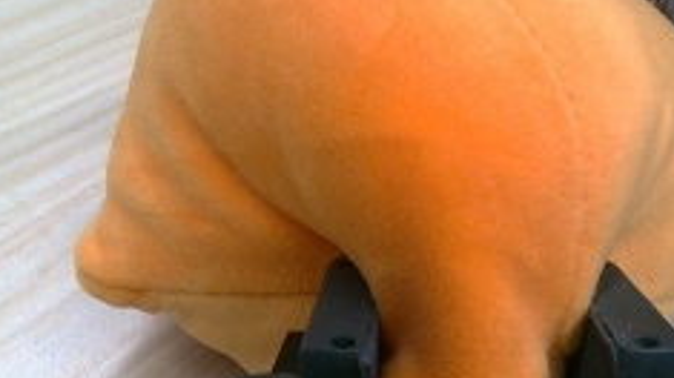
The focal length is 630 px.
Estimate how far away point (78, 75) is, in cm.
20.4
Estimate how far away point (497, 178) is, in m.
0.076
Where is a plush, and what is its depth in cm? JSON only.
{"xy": [440, 141], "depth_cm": 7.4}
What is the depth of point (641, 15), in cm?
8.9
